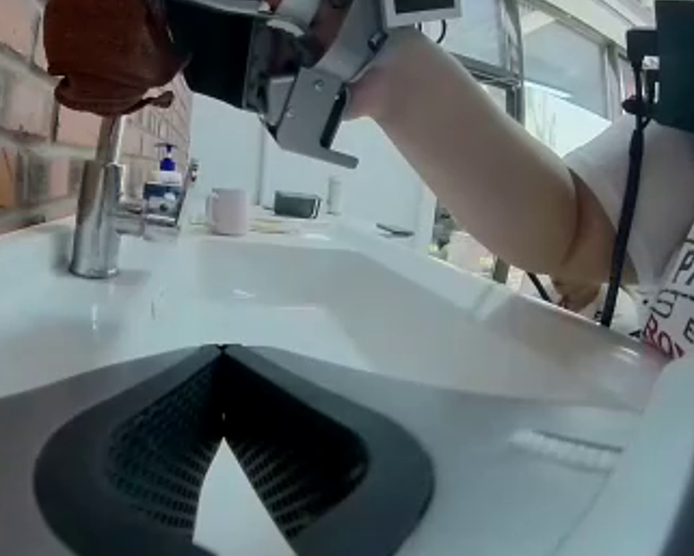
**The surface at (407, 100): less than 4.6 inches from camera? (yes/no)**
no

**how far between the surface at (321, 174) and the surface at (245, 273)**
39.4 inches

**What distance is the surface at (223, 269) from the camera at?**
20.0 inches

